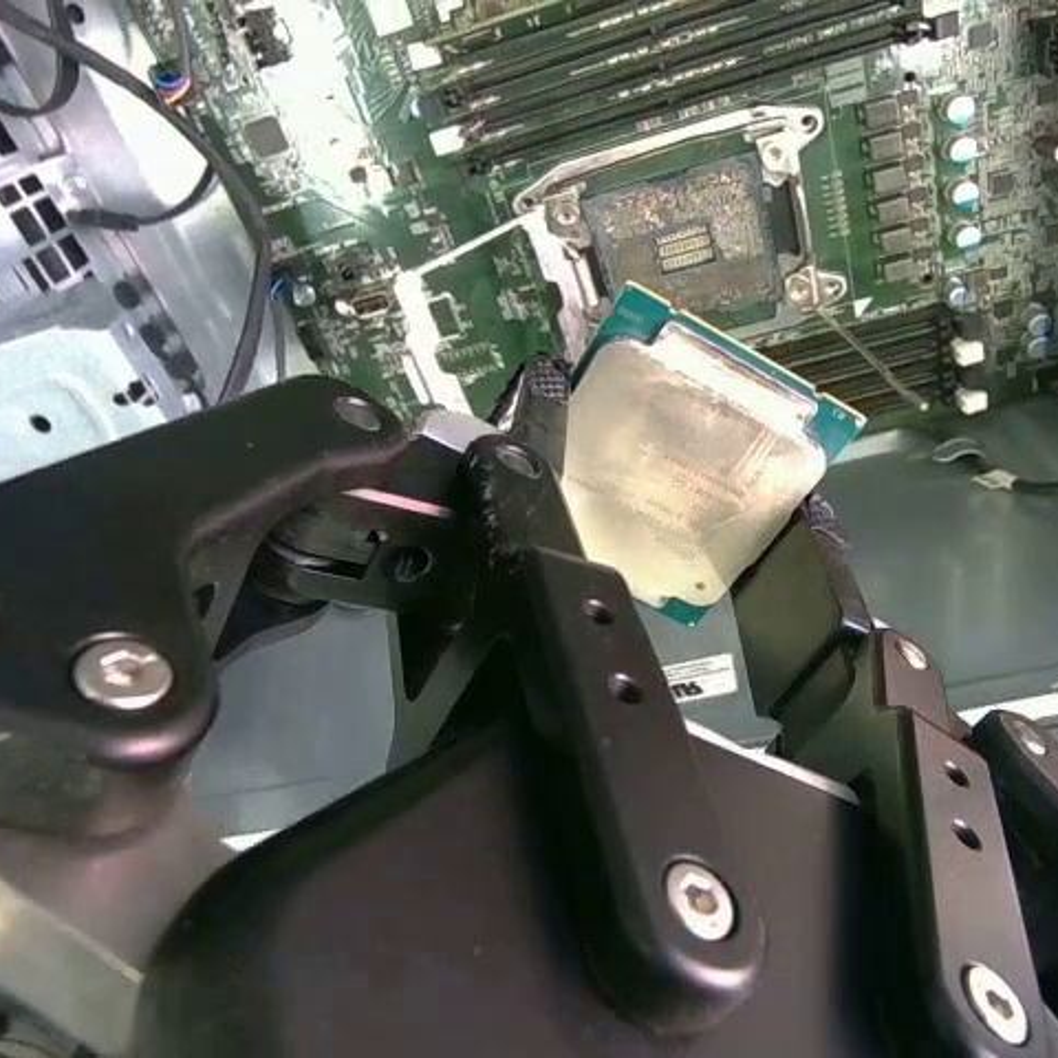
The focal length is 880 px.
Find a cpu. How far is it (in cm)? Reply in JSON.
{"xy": [693, 468], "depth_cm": 14.2}
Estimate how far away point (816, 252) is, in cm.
29.8
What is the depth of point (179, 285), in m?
0.32
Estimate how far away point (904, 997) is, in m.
0.07
